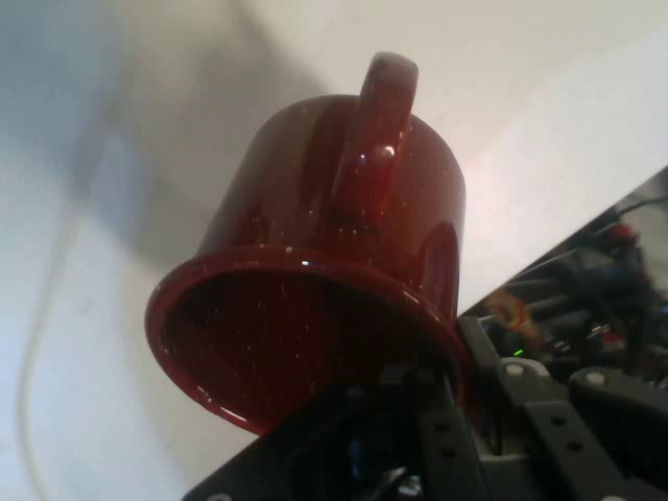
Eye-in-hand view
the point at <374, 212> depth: 15.1cm.
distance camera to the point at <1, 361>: 31.7cm.
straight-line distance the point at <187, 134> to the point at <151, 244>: 5.7cm.
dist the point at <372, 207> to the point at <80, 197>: 19.6cm.
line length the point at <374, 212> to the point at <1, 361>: 25.0cm.
